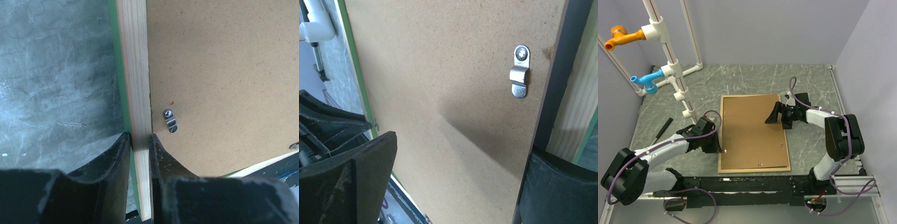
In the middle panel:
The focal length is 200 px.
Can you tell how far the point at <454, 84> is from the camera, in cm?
roughly 14.4 cm
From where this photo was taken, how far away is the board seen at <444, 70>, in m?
roughly 0.148 m
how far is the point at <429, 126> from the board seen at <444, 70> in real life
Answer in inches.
roughly 2.8 in
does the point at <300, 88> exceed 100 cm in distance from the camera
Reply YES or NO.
NO
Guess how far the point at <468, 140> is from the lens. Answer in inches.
roughly 6.0 in
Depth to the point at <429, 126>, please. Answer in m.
roughly 0.200 m
